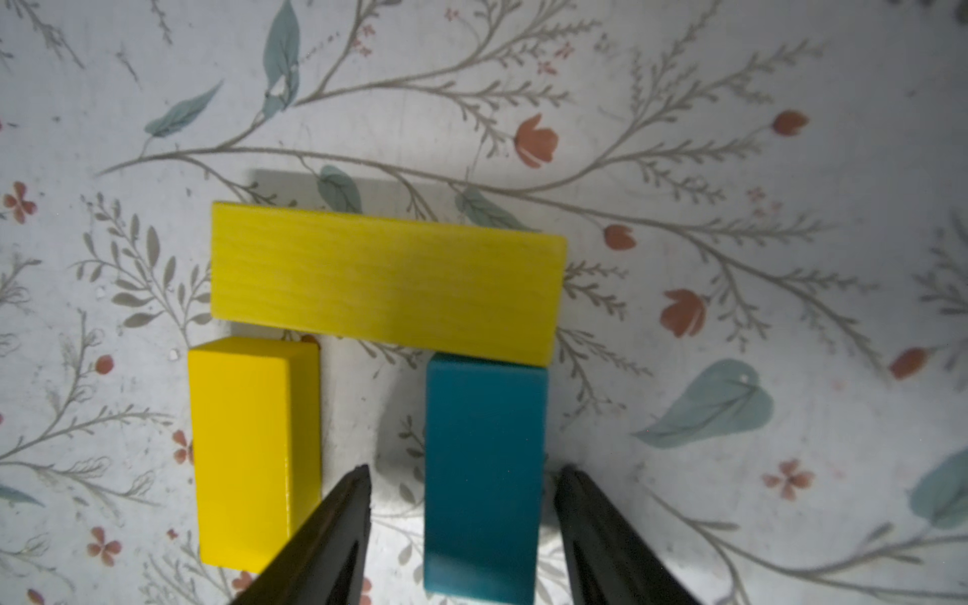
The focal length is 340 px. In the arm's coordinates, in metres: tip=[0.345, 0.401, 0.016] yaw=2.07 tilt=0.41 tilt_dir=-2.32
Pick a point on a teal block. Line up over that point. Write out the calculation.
Teal block: pixel (484, 471)
Going straight down, the gripper lands at: (472, 489)
Error right in the picture ~ 0.004 m
Error up in the picture ~ 0.011 m
Picture right, in the arm's axes = (cos(yaw), sin(yaw)) = (cos(2.07), sin(2.07)) = (-0.479, 0.878)
Picture up, in the arm's axes = (-sin(yaw), cos(yaw)) = (-0.878, -0.479)
Move = error right * picture right + error up * picture up = 0.004 * (-0.479, 0.878) + 0.011 * (-0.878, -0.479) = (-0.012, -0.002) m
New position = tip + move = (0.345, 0.401) + (-0.012, -0.002) = (0.333, 0.399) m
Length of the move = sqrt((-0.012)**2 + (-0.002)**2) = 0.012 m
Lined up to begin with (within 0.02 m)? 0.012 < 0.02, so yes
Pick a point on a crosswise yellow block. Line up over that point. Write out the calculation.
Crosswise yellow block: pixel (387, 277)
Going straight down, the gripper lands at: (472, 489)
Error right in the picture ~ -0.019 m
Error up in the picture ~ 0.056 m
Picture right, in the arm's axes = (cos(yaw), sin(yaw)) = (cos(2.07), sin(2.07)) = (-0.479, 0.878)
Picture up, in the arm's axes = (-sin(yaw), cos(yaw)) = (-0.878, -0.479)
Move = error right * picture right + error up * picture up = -0.019 * (-0.479, 0.878) + 0.056 * (-0.878, -0.479) = (-0.040, -0.044) m
New position = tip + move = (0.345, 0.401) + (-0.040, -0.044) = (0.305, 0.357) m
Length of the move = sqrt((-0.040)**2 + (-0.044)**2) = 0.059 m
Lined up to begin with (within 0.02 m)? 0.059 >= 0.02, so no
